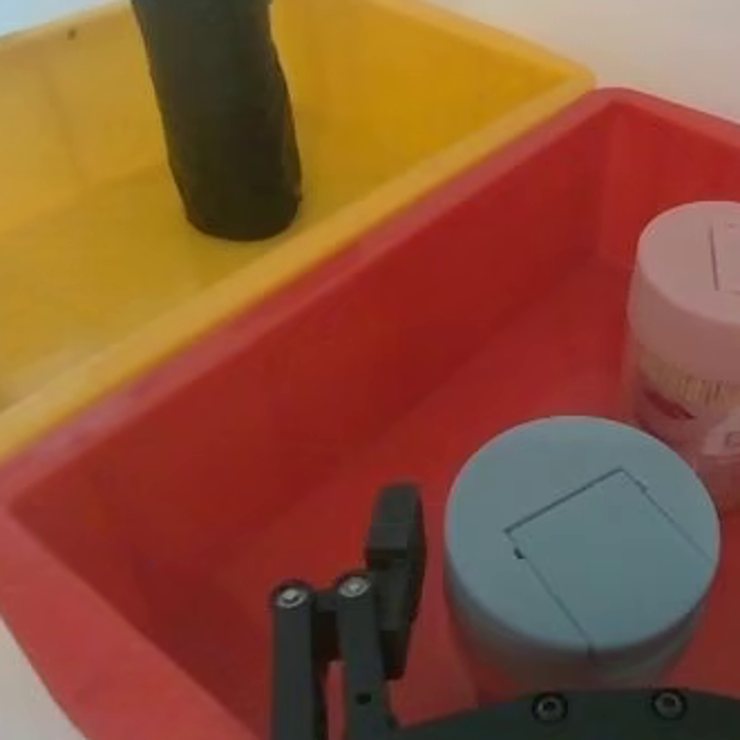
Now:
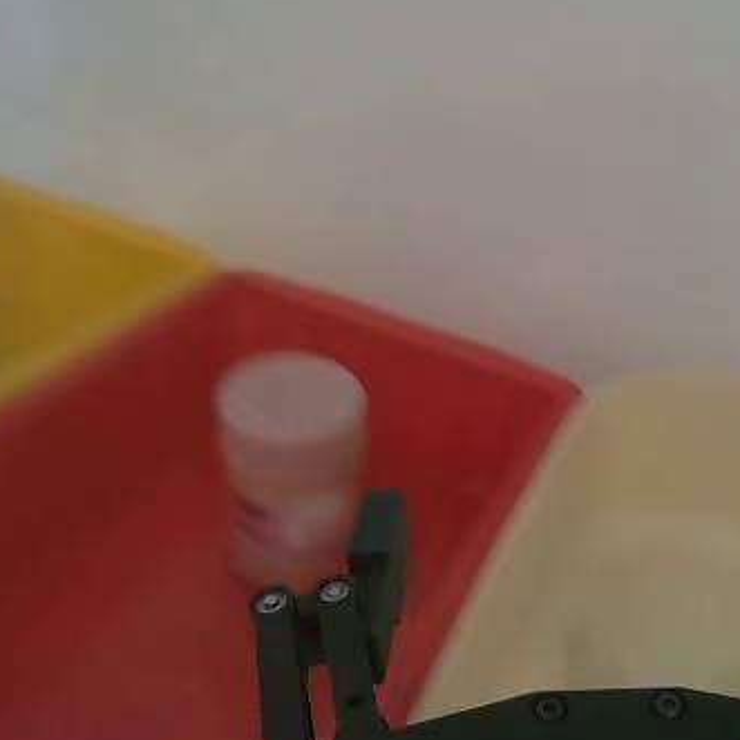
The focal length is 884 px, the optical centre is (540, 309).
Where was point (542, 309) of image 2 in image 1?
out of view
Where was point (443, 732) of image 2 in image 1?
on the gripper
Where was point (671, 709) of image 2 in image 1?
on the gripper
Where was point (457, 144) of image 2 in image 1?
out of view
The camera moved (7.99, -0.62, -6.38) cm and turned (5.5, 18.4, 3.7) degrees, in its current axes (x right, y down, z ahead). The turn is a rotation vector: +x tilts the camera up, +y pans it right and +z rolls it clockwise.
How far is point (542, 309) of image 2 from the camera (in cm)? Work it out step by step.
Match in image 1: out of view, so can't triangulate
Depth ≈ 39.0 cm
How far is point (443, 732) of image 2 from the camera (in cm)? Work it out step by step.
Match in image 1: it moves with the camera, so can't triangulate
Depth ≈ 10.5 cm
